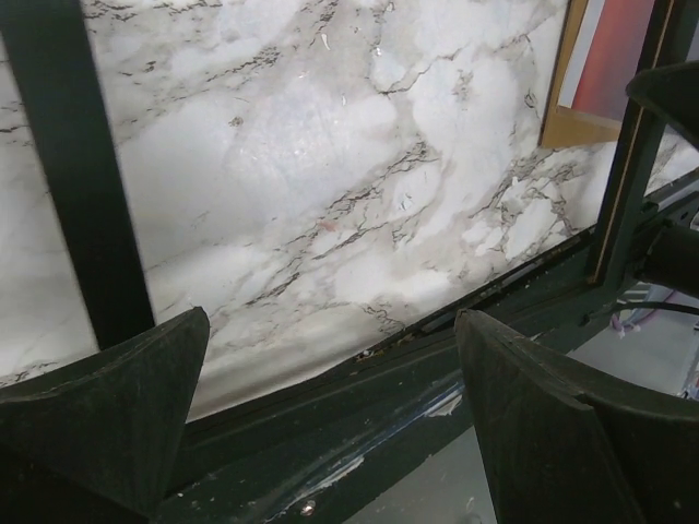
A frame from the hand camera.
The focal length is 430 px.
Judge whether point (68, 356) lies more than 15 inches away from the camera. No.
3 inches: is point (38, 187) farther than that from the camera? Yes.
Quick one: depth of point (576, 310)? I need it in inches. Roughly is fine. Roughly 16 inches.
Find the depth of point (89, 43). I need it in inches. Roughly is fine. Roughly 5 inches.
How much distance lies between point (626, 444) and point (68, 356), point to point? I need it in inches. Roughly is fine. Roughly 7 inches.
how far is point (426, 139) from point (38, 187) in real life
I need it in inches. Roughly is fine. Roughly 7 inches.
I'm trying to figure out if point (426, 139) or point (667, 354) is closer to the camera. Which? Point (426, 139).
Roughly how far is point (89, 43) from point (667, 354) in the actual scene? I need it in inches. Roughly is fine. Roughly 32 inches.
